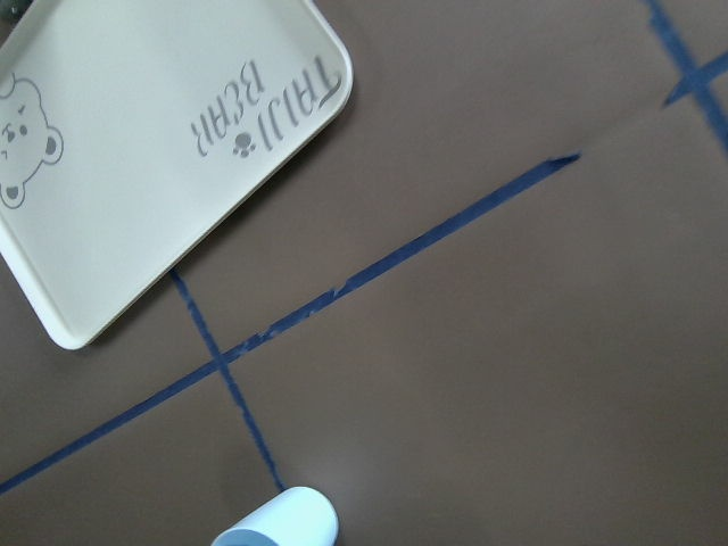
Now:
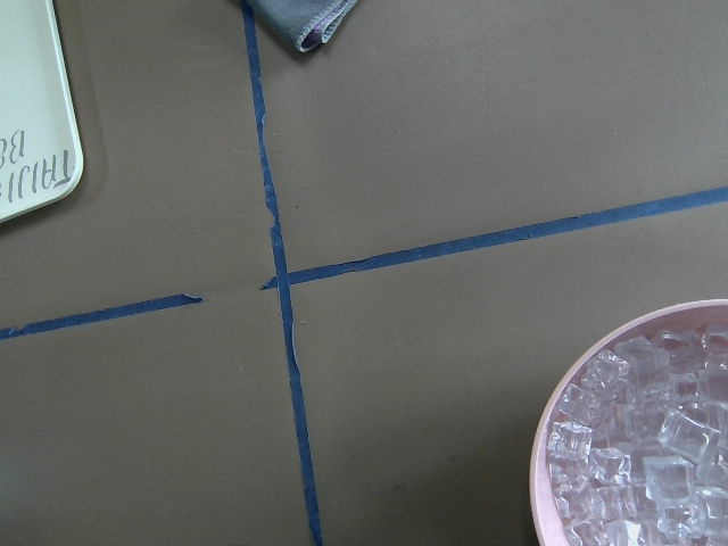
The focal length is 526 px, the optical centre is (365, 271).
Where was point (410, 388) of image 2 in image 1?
out of view
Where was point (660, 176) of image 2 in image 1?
out of view
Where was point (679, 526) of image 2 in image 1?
out of view
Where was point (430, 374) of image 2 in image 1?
out of view
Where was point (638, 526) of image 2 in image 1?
out of view
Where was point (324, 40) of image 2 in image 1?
out of view
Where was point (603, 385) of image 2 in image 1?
out of view
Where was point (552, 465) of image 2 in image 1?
out of view
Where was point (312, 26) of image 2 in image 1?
out of view
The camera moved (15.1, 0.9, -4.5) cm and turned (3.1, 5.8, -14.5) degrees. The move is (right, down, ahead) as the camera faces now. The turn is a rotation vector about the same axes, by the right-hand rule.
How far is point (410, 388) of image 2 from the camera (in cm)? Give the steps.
Match in image 1: out of view, so can't triangulate
Estimated depth ≈ 40.1 cm
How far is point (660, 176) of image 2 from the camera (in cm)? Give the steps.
Match in image 1: out of view, so can't triangulate
Estimated depth ≈ 37.3 cm
